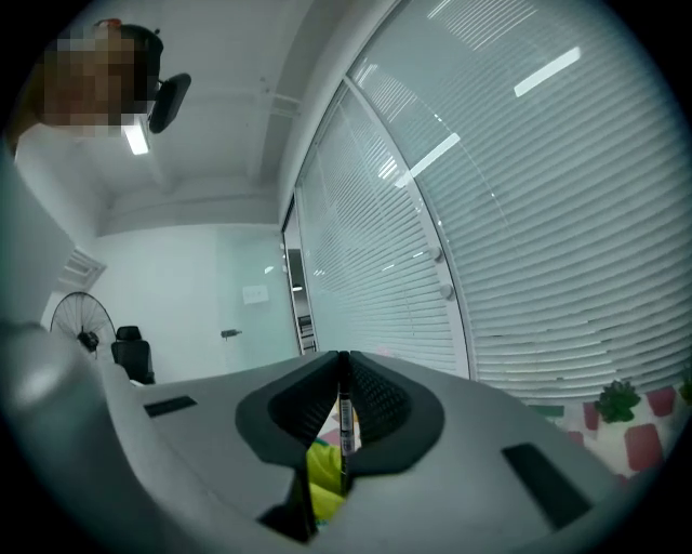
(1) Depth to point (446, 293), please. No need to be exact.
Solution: 0.4 m
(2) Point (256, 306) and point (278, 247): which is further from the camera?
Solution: point (278, 247)
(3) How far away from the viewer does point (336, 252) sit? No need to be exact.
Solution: 0.9 m
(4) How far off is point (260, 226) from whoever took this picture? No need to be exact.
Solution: 2.1 m
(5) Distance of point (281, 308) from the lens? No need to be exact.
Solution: 1.9 m
